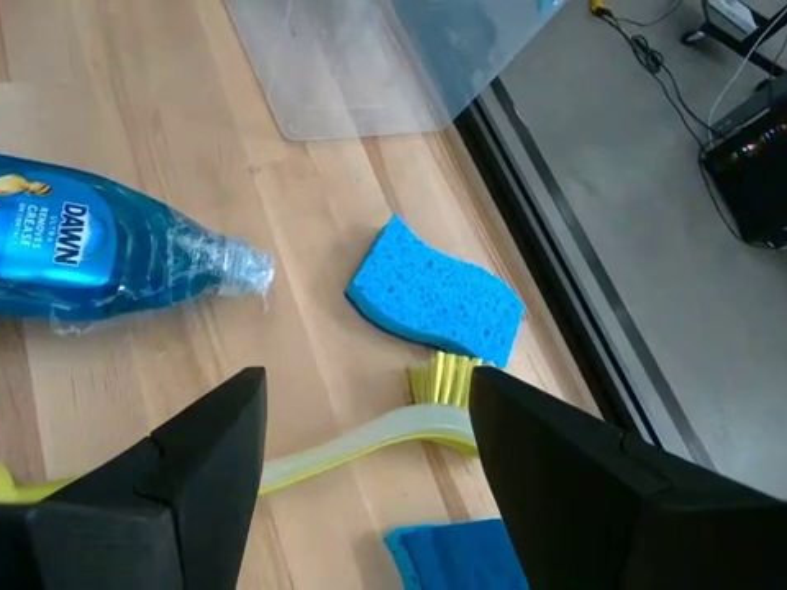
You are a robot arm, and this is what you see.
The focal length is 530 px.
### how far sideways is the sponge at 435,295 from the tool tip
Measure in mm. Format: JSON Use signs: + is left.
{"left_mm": -54}

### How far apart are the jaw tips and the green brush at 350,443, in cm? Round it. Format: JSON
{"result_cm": 16}

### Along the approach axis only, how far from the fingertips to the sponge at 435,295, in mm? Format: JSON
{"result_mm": 203}

